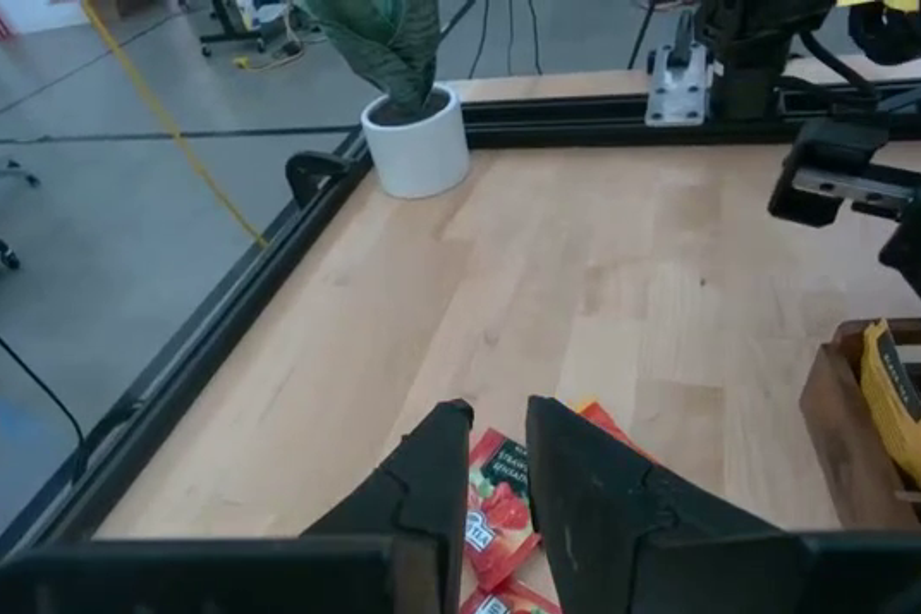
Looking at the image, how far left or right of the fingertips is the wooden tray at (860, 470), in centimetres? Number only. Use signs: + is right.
17.5
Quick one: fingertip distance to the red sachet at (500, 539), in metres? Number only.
0.186
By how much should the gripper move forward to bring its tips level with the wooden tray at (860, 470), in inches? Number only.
4.3
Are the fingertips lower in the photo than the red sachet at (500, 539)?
no
